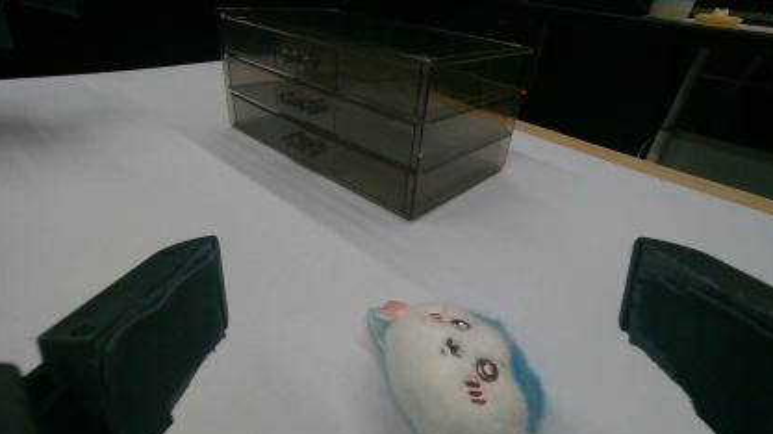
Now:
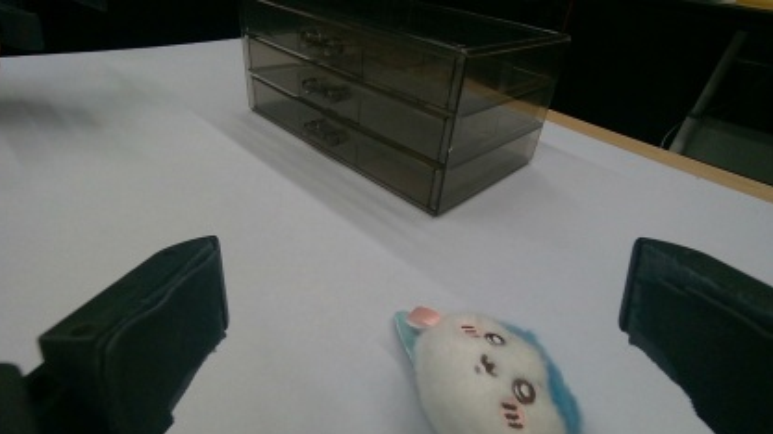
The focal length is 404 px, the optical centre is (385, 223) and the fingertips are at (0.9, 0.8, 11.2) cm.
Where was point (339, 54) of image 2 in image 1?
[314, 68]
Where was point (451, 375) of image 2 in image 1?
[418, 357]
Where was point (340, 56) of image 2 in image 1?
[315, 71]
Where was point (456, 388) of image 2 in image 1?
[423, 369]
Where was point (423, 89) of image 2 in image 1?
[394, 99]
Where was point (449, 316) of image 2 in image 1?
[418, 306]
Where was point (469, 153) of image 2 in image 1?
[441, 158]
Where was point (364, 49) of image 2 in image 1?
[338, 63]
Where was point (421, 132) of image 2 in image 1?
[394, 140]
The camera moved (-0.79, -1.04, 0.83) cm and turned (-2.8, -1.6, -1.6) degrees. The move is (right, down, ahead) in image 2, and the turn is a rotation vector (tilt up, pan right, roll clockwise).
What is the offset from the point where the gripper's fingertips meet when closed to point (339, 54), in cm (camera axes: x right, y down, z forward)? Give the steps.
Match in image 1: (314, 68)
Lens distortion: small
Corrected for the turn = (314, 68) rotated by (2.8, 1.6, 1.6) degrees = (329, 44)
Disparity in x = 329 - 339 = -10 px
Pixels from centre = 329 - 385 = -56 px
Depth = (focal length · move right - pixels from centre · move ahead) / disparity = (404 · (-0.79) - (-56) · 0.83) / (-10) = (-319.16 - (-46.48)) / (-10) = -272.68 / (-10) = 27.3 cm
Right of the camera = (x - centre x) · depth / focal length = (339 - 385) · 27.3 / 404 = -3.1 cm
Down from the camera = (y - centre y) · depth / focal length = (54 - 223) · 27.3 / 404 = -11.4 cm
From the fingertips = (right, down, depth) - fingertips = (-3.1, -11.4, 27.3) - (0.9, 0.8, 11.2) = (-4.0, -12.2, 16.1) cm
Is that point where the fingertips would close? no
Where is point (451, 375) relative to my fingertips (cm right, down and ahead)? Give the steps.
Match in image 1: (418, 357)
Lens distortion: small
Corrected for the turn = (418, 357) rotated by (2.8, 1.6, 1.6) degrees = (425, 337)
Disparity in y = 337 - 375 = -38 px
Pixels from centre = 337 - 223 = 114 px
Depth = (focal length · move down - pixels from centre · move ahead) / disparity = (404 · (-1.04) - 114 · 0.83) / (-38) = (-420.16 - 94.62) / (-38) = -514.78 / (-38) = 13.5 cm
Right of the camera = (x - centre x) · depth / focal length = (451 - 385) · 13.5 / 404 = 2.2 cm
Down from the camera = (y - centre y) · depth / focal length = (375 - 223) · 13.5 / 404 = 5.1 cm
From the fingertips = (right, down, depth) - fingertips = (2.2, 5.1, 13.5) - (0.9, 0.8, 11.2) = (1.3, 4.3, 2.3) cm
Is that point where the fingertips would close? no
